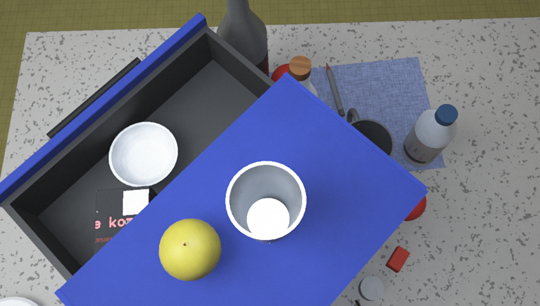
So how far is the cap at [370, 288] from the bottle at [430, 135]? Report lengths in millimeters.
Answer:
The actual distance between the cap at [370, 288] and the bottle at [430, 135] is close to 252 mm.
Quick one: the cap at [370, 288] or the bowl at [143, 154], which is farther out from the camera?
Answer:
Of the pair the bowl at [143, 154] and the cap at [370, 288], the one farther out is the cap.
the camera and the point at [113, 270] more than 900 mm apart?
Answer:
nope
